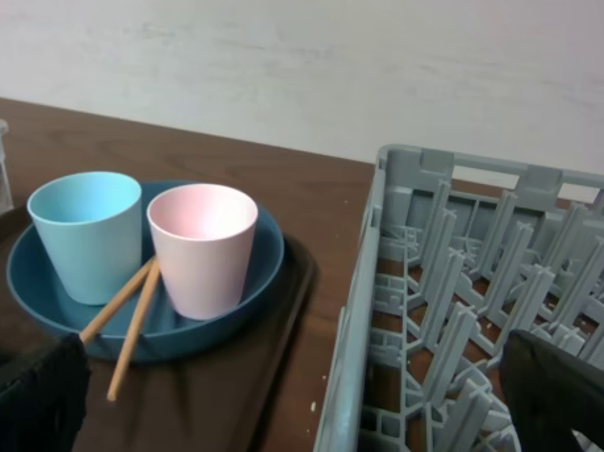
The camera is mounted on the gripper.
To tap the pink cup on the edge nearest to the gripper, which edge should the gripper aim for, left or right as seen by the camera?
A) right
B) left
A
Would the centre of the photo get closer to the pink cup if the pink cup were nudged slightly rightward?
A) no
B) yes
B
